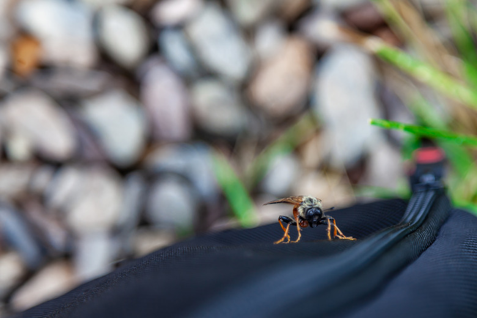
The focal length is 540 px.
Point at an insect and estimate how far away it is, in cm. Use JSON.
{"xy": [306, 218], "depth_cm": 9.7}
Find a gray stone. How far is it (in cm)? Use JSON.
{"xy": [346, 103], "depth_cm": 21.2}
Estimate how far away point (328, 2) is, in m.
0.221
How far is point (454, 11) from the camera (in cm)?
19.6
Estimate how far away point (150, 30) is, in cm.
21.5
